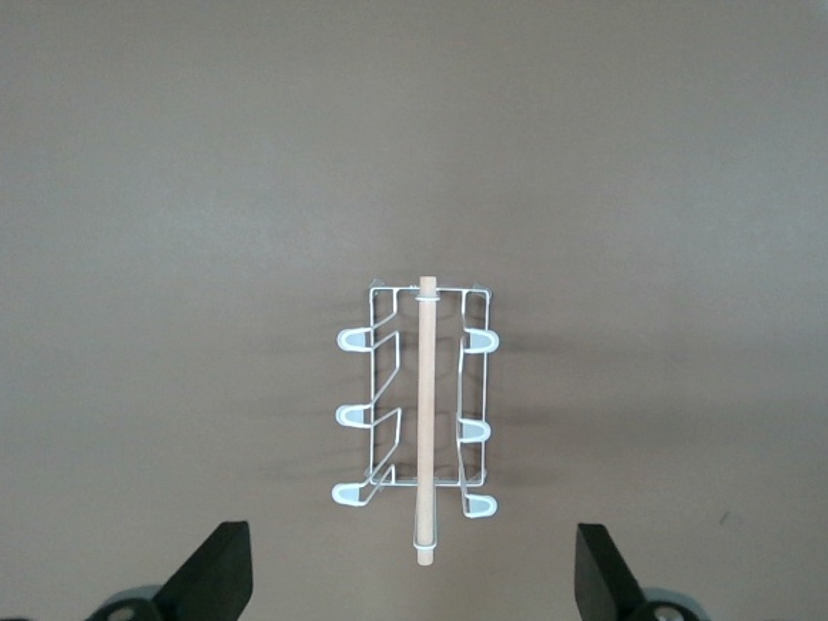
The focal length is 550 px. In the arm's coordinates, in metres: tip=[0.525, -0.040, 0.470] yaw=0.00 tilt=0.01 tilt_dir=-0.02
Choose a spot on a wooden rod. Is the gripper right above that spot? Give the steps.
Wooden rod: pixel (425, 509)
Spot straight below the gripper: (431, 391)
Offset right in the image ≈ -0.008 m
Offset up in the image ≈ -0.103 m
Image right, in the arm's axes = (cos(yaw), sin(yaw)) = (cos(0.00), sin(0.00)) = (1.000, 0.000)
Image up, in the arm's axes = (-sin(yaw), cos(yaw)) = (0.000, 1.000)
Move = offset right × image right + offset up × image up = -0.008 × (1.000, 0.000) + (-0.103) × (0.000, 1.000) = (-0.008, -0.103) m
New position = tip + move = (0.525, -0.040) + (-0.008, -0.103) = (0.517, -0.143) m
Distance to move = √((-0.008)² + (-0.103)²) = 0.103 m
Lined up (within 0.02 m)? 0.103 ≥ 0.02, so no
